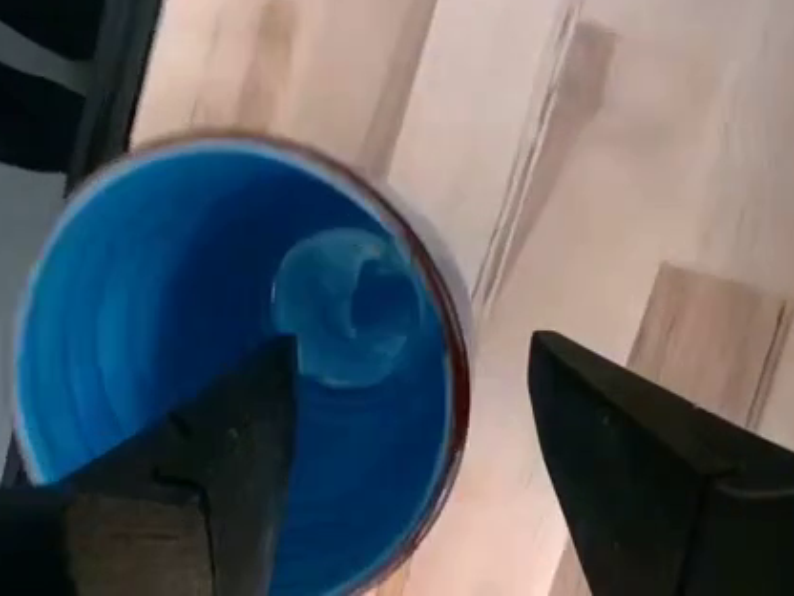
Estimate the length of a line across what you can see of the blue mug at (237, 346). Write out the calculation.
True size ≈ 8.3 cm
Edges: (43, 254), (460, 451)
Size in pixels = √((460 − 43)² + (451 − 254)²) = 461 px
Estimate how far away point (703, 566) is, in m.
0.062
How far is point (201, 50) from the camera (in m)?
0.216
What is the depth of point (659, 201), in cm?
18.7
